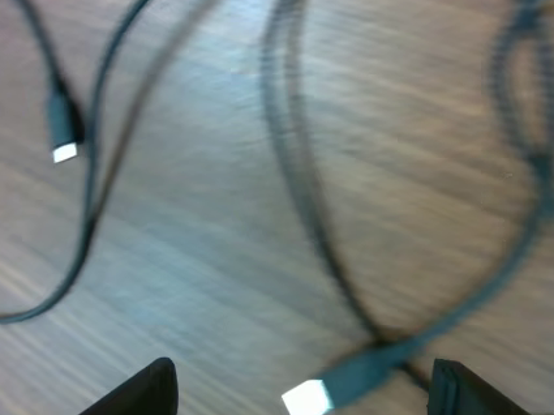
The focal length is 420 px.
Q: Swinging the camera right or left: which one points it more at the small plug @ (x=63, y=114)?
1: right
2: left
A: 2
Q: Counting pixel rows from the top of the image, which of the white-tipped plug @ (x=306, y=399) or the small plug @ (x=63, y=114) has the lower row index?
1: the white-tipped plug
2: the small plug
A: 2
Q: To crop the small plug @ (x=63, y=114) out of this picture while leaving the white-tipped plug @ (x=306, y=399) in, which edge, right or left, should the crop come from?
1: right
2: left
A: 2
